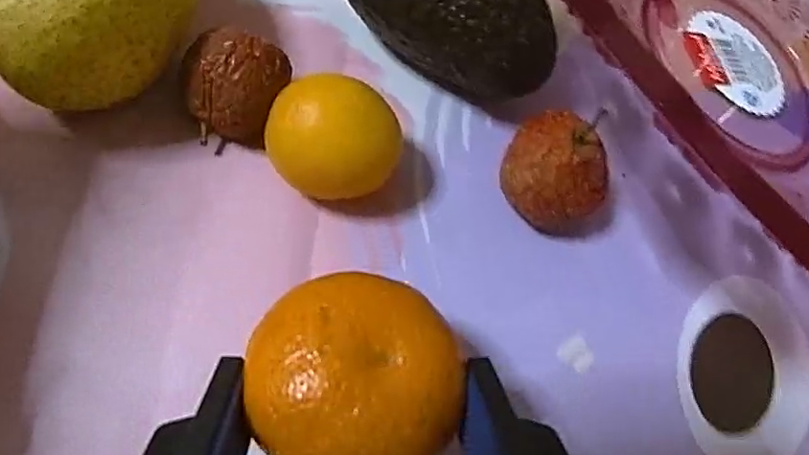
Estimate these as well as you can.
Input: Could you tell me whether the yellow round fruit at pixel (333, 133) would fit into a gap 7 cm wide?
Output: yes
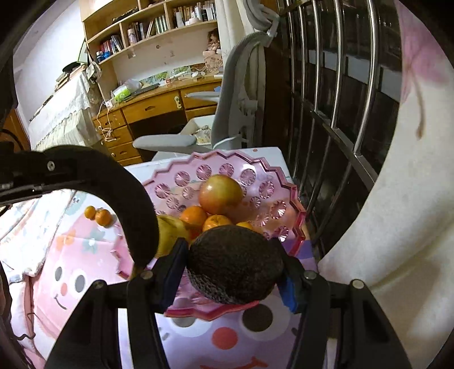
Input: Could you tell me whether the reddish apple at pixel (221, 192) would fit into a gap 16 cm wide?
Output: yes
